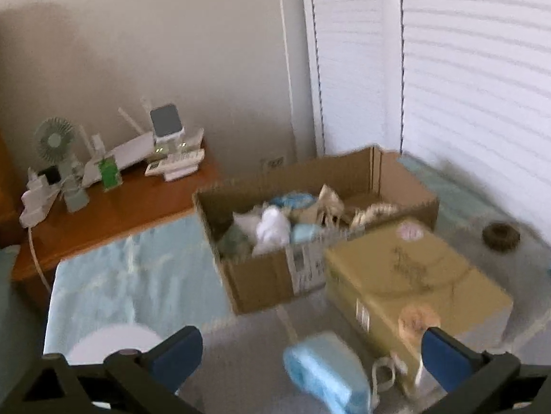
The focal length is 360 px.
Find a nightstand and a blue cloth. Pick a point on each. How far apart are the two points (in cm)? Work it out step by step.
Nightstand: pixel (142, 202), depth ≈ 63.1 cm
Blue cloth: pixel (322, 366), depth ≈ 22.9 cm
Offset in the image plane ≈ 37.3 cm
Depth offset = 63.1 - 22.9 = 40.2 cm
Total distance = √(offset in the image plane² + depth offset²) = √(37.3² + 40.2²) = 54.8 cm
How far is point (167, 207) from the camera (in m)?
0.608
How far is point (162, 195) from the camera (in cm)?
64.7
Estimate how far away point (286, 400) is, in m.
0.251
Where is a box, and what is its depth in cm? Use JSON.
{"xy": [396, 280], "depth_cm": 25.6}
